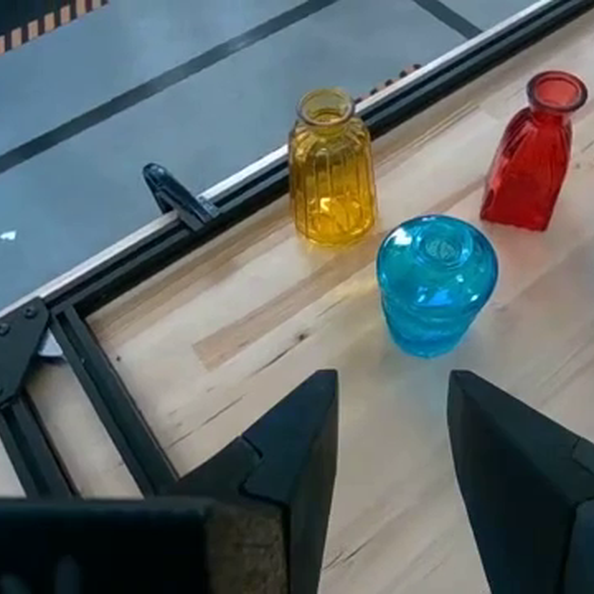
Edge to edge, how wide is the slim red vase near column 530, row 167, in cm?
Around 4.7 cm
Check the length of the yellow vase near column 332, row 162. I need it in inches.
Around 4.4 in
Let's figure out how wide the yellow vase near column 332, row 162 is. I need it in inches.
Around 2.2 in
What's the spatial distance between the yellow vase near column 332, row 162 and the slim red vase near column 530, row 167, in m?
Around 0.137 m
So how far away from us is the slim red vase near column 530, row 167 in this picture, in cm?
Around 36.7 cm
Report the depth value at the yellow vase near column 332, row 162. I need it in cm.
Around 34.4 cm
